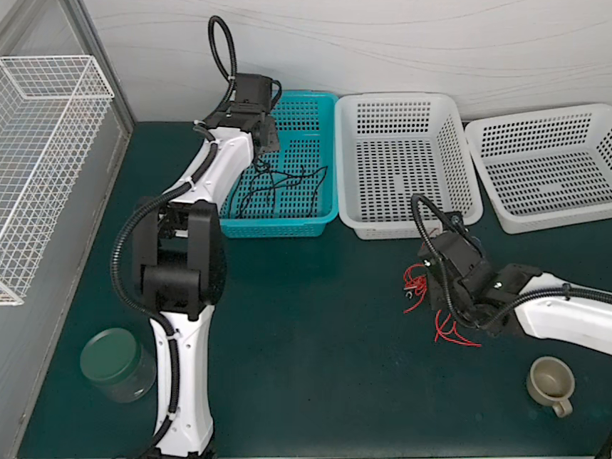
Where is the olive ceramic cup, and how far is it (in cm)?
(551, 380), 85.5 cm
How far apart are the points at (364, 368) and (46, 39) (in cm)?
82.2
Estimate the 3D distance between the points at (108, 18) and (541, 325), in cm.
97.6
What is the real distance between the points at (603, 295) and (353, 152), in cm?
69.9
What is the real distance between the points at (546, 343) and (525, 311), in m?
0.043
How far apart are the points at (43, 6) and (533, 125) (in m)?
0.919
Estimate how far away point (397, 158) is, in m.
0.835
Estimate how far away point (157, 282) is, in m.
0.599
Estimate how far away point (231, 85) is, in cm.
84.3
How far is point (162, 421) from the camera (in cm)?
63.9
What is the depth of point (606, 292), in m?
0.565
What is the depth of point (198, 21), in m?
1.079
